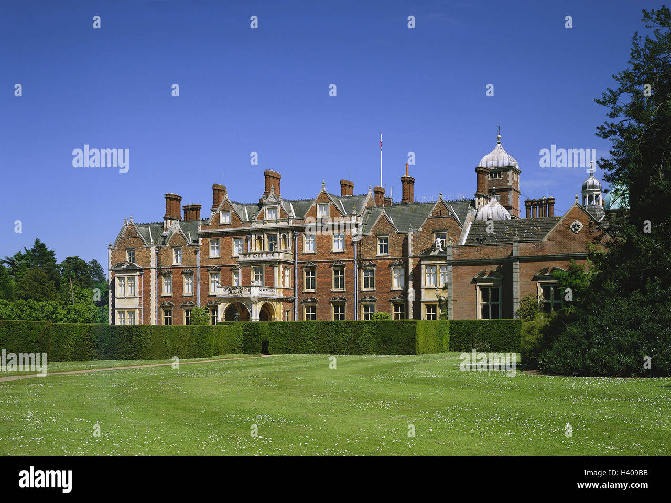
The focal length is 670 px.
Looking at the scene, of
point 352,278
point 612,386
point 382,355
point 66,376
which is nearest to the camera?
point 612,386

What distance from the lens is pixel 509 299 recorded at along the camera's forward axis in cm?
4178

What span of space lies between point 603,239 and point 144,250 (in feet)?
135

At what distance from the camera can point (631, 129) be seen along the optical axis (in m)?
23.8

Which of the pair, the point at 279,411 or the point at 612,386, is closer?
the point at 279,411

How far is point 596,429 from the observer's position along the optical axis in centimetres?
1153

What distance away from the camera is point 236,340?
125 ft

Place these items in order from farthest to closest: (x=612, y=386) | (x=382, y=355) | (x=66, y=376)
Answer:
(x=382, y=355) → (x=66, y=376) → (x=612, y=386)

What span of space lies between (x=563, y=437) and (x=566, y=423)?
122 cm

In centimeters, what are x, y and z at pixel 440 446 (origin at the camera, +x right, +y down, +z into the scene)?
(161, 300, 1032)

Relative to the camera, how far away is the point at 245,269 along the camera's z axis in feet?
188

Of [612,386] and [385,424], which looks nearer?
[385,424]

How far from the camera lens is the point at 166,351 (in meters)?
34.4

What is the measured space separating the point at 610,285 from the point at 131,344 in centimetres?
2328

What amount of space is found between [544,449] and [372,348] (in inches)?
1011

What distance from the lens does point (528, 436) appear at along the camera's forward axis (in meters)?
11.0

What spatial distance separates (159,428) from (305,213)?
147ft

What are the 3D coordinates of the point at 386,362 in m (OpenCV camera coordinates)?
(2.15, 4.72, 28.57)

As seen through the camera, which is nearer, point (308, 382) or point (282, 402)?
point (282, 402)

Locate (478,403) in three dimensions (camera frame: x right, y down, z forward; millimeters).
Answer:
(3151, 3348, 14760)

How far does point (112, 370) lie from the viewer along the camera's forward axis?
26.8m

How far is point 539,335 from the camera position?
964 inches

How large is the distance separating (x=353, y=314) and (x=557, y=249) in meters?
19.4
